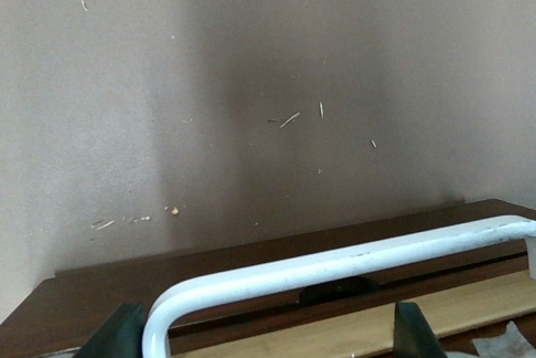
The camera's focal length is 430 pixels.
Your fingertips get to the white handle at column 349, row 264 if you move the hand 2.9 centimeters to the right, 2.3 centimeters up and 0.7 centimeters back.
